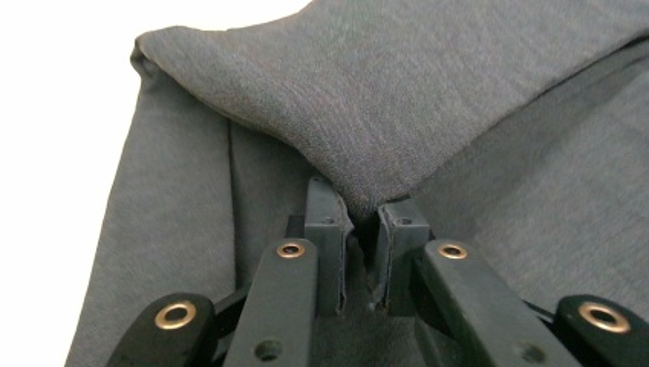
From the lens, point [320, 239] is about 8.0 centimetres away.
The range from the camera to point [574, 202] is 13.8 centimetres.
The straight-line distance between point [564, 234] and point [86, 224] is 19.7 centimetres.
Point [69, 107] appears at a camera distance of 17.6 centimetres.
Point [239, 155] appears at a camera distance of 15.4 centimetres.
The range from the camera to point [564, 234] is 12.5 centimetres.
